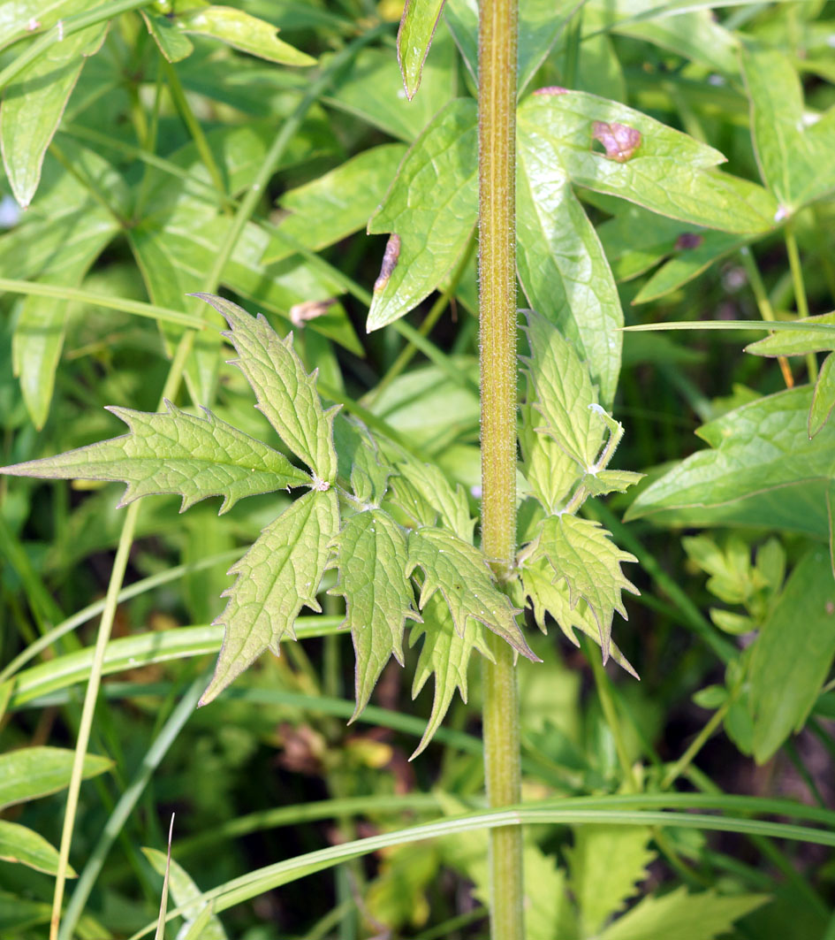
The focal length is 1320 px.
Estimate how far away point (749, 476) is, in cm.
30.3
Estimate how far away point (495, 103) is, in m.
0.232
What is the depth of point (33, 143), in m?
0.297
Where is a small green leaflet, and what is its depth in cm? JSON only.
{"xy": [275, 584], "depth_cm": 23.6}
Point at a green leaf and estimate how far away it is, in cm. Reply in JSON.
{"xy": [565, 254], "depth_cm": 28.7}
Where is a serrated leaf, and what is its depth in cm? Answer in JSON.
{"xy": [428, 211], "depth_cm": 28.5}
